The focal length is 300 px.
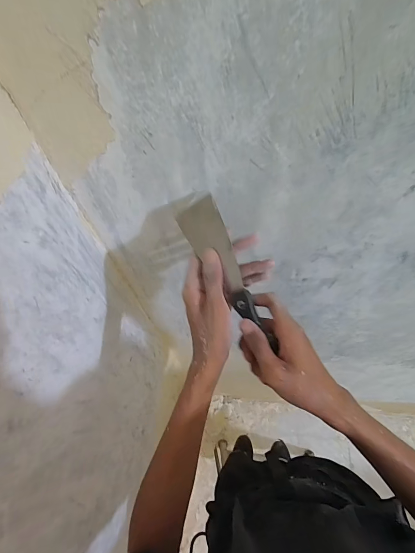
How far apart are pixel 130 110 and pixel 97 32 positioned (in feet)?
0.176

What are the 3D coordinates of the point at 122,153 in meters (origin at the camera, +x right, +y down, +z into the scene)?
(-0.082, -0.119, 0.301)

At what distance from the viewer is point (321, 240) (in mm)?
375

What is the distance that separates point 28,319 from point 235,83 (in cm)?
28.4

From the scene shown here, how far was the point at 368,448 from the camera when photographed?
0.988ft

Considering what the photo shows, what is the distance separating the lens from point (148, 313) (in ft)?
2.311

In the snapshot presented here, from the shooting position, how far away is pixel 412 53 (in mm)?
200

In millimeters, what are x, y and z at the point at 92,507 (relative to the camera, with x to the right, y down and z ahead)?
(-187, 380, 471)

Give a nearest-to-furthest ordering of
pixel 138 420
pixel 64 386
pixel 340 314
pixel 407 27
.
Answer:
pixel 407 27
pixel 64 386
pixel 340 314
pixel 138 420

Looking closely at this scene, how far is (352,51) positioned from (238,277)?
204mm

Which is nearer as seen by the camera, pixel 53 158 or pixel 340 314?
pixel 53 158

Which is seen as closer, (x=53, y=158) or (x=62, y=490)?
(x=53, y=158)

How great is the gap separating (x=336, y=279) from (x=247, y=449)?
3.862ft

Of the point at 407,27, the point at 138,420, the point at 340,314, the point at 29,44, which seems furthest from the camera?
the point at 138,420

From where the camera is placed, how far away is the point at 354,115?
0.240 metres

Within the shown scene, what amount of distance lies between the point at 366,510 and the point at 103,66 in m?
0.596

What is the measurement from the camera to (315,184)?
30.2cm

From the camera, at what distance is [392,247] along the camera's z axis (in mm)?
377

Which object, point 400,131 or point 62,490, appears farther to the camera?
point 62,490

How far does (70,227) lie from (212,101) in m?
0.224

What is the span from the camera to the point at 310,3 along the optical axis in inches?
7.34

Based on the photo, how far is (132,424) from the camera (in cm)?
64.3

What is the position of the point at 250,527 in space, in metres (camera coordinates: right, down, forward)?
(0.057, 0.329, 0.371)
